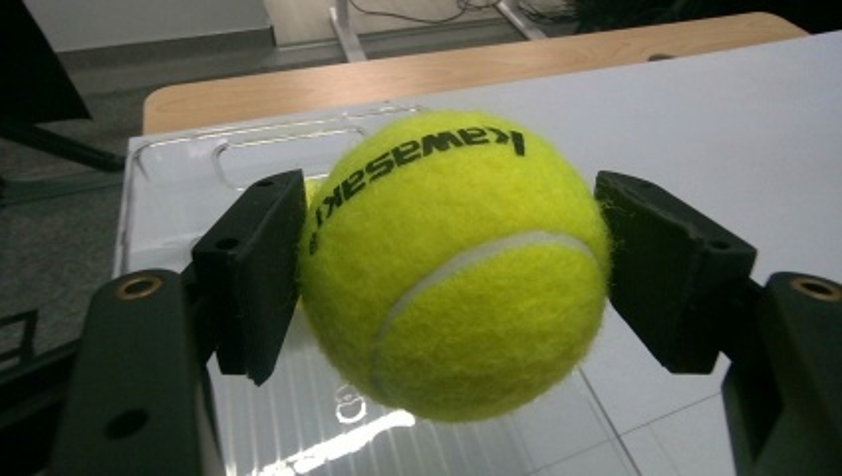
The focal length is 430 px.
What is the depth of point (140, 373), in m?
0.056
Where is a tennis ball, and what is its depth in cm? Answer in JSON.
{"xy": [453, 250], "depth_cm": 7.7}
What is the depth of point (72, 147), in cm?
108.8
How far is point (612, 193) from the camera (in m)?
0.102
